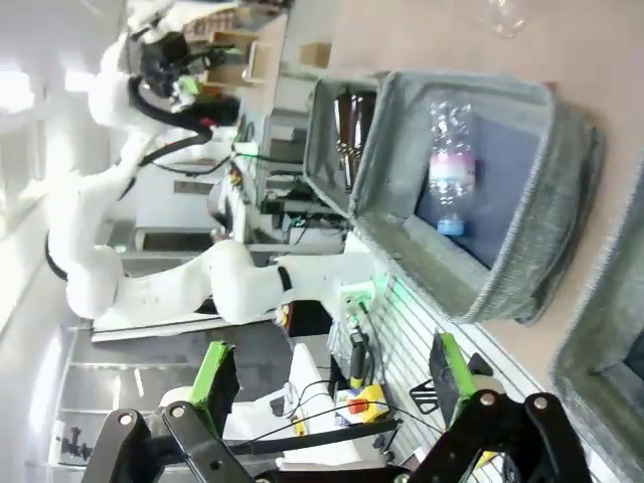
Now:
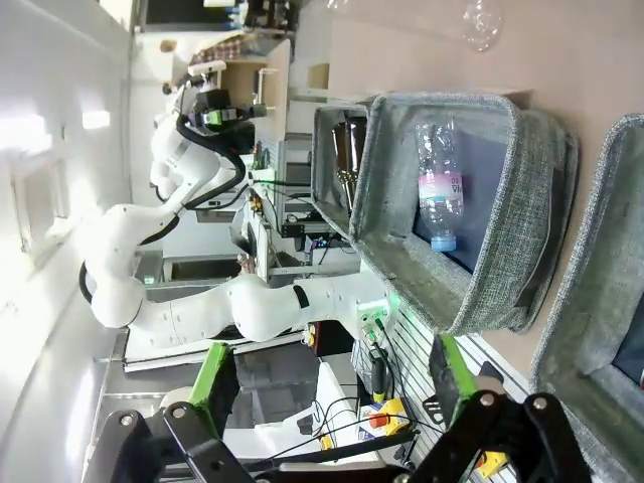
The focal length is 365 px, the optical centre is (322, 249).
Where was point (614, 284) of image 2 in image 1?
[633, 282]
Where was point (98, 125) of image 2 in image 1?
[81, 88]
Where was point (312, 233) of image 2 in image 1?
[291, 212]
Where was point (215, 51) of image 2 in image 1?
[207, 22]
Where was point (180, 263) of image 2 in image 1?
[153, 233]
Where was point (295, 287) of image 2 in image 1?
[279, 266]
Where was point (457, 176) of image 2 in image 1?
[470, 159]
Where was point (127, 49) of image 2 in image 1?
[118, 13]
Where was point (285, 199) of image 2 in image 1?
[267, 175]
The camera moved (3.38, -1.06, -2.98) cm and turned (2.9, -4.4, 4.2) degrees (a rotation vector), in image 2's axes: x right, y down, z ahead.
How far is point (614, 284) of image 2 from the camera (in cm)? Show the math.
In image 1: (633, 282)
Lens distortion: too large to triangulate
Depth: about 22.8 cm
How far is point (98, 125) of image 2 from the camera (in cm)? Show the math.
In image 1: (81, 88)
Lens distortion: too large to triangulate
Depth: about 339.8 cm
